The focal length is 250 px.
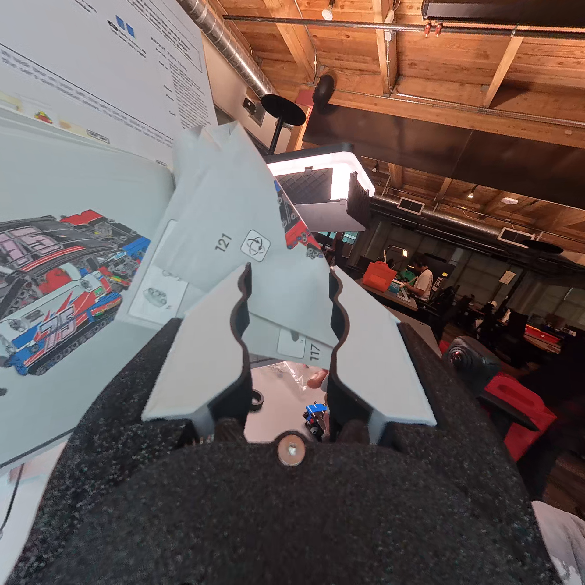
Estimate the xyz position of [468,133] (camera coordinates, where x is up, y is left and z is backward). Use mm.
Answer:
(2067, -2288, -3186)

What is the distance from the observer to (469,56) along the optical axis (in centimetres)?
277.4

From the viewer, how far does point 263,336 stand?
15.2 centimetres

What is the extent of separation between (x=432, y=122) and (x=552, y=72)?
3.703 feet

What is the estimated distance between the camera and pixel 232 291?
0.109 m

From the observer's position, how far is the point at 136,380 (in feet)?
0.231

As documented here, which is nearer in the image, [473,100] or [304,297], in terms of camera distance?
[304,297]

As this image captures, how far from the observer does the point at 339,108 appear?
3.832 metres

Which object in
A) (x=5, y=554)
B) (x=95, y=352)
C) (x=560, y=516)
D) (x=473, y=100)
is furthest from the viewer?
(x=473, y=100)

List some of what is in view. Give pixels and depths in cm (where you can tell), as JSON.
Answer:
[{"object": "black tyre", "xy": [257, 399]}, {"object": "lit lamp panel", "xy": [319, 186], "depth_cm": 39.6}, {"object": "large printed sheet", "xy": [95, 63], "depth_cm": 21.1}, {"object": "small blue-and-black brick assembly", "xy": [313, 416], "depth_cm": 43.5}]

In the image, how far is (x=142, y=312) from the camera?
131mm

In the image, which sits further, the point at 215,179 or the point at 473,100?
the point at 473,100

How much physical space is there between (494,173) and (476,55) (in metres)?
1.296

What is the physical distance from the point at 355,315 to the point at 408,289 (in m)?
4.039

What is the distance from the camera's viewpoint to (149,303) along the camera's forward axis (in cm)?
13.2

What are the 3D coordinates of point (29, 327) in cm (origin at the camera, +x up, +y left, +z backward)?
(-2.0, 15.6, -14.5)

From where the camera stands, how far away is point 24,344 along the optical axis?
0.143 m

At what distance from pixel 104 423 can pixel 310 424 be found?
0.449 meters
